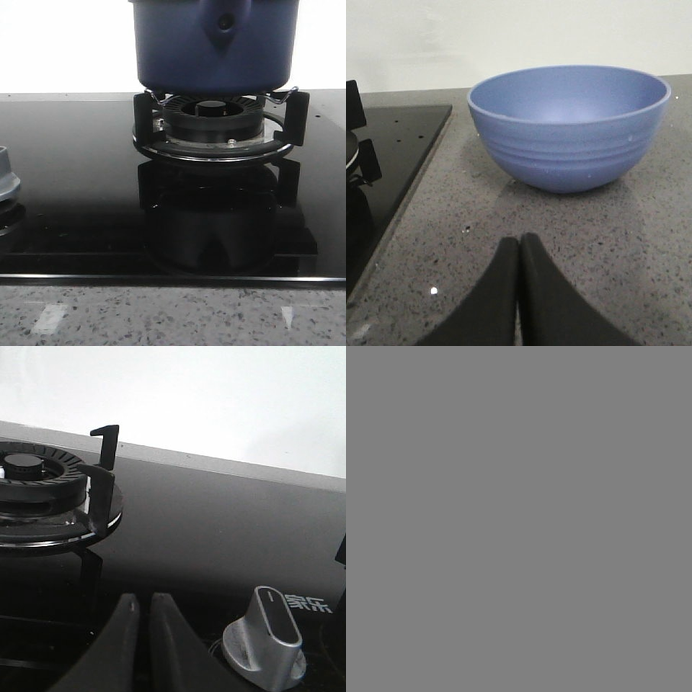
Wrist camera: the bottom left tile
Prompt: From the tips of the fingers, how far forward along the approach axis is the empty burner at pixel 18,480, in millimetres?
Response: 200 millimetres

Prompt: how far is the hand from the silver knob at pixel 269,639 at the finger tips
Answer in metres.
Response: 0.080 metres

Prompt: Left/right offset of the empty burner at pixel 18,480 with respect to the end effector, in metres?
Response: left by 0.101 metres

